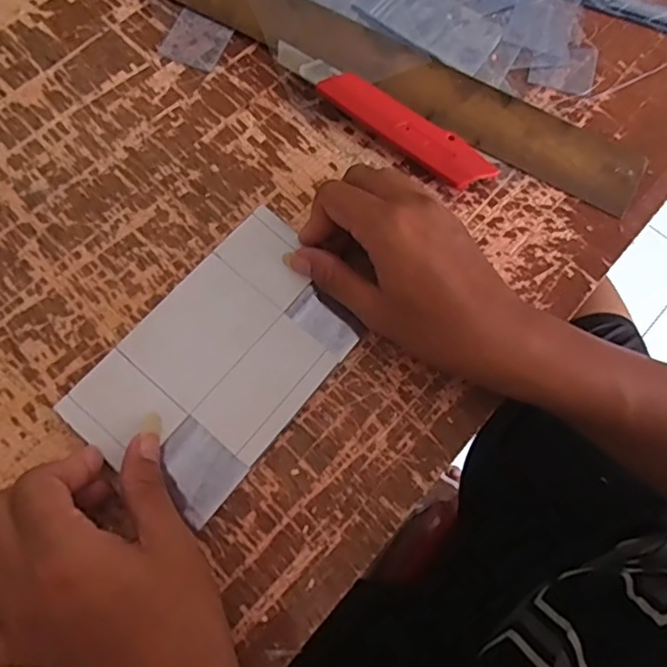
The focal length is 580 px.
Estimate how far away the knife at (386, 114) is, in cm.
40.3
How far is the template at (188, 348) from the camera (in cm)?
34.6
